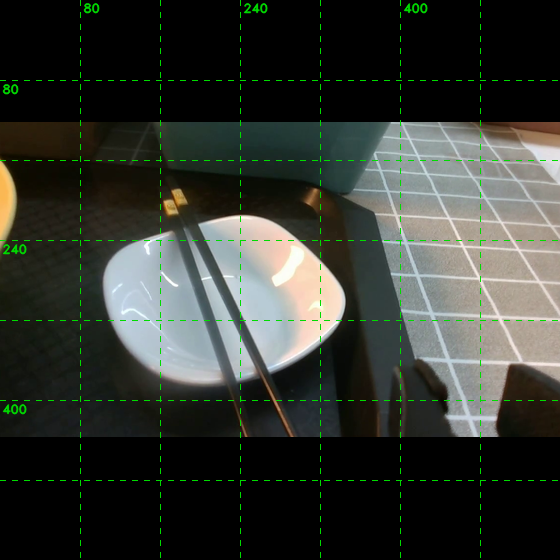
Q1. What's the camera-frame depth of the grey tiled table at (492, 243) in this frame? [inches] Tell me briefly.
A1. It's 14.7 in away.

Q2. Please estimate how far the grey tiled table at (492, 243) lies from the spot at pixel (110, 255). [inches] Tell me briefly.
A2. They're about 11.9 in apart.

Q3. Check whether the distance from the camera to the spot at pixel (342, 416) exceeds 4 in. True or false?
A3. True

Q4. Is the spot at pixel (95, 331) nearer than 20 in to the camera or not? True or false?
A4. True

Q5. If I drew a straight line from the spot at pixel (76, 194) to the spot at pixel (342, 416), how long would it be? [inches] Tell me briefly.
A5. Looks like 10.8 in.

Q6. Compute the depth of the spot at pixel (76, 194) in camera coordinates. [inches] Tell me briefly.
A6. Around 14.5 in.

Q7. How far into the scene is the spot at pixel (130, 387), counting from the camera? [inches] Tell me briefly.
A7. Its depth is about 9.6 in.

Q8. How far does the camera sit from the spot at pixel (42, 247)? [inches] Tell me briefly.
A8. About 12.6 in from the camera.

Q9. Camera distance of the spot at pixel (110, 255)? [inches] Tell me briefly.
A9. Depth: 12.6 in.

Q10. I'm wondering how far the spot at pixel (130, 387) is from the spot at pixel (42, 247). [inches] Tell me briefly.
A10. Somewhere around 5.5 in.

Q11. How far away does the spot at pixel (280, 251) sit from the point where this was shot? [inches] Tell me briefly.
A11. 11.6 in, roughly.

